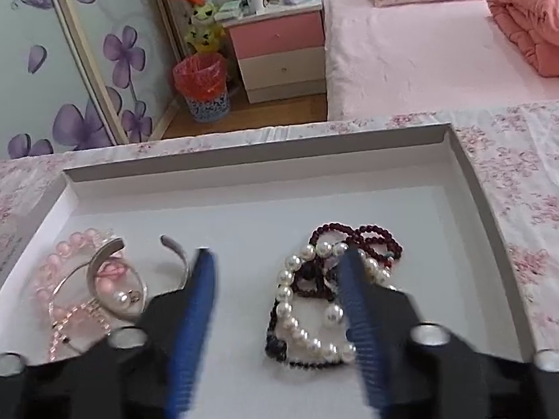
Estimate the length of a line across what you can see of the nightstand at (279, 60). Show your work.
Actual size ≈ 45.9 cm
Endpoints: (271, 5), (285, 98)
Size in pixels = √((285 − 271)² + (98 − 5)²) = 94 px
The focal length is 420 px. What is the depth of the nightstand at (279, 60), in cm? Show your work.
Distance from the camera = focal length × actual size / size in pixels = 420 × 45.9 / 94 = 205.1 cm
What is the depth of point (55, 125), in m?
1.305
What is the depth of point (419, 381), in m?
0.065
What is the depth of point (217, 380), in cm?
18.8
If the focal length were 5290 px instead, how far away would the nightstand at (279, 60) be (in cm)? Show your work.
Distance from the camera = focal length × actual size / size in pixels = 5290 × 45.9 / 94 = 2583.1 cm
